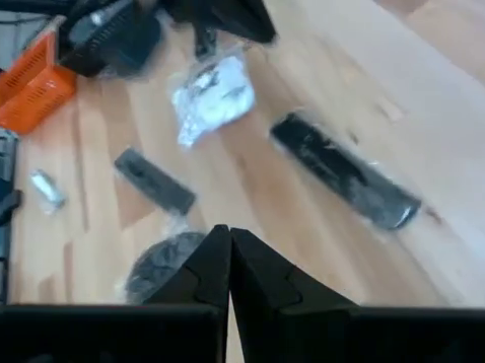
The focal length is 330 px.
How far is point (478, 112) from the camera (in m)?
0.209
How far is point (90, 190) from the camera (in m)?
0.395
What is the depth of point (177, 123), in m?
0.359
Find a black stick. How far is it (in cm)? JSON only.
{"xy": [344, 170], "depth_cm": 24.1}
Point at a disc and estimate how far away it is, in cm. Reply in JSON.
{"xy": [167, 264], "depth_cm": 28.0}
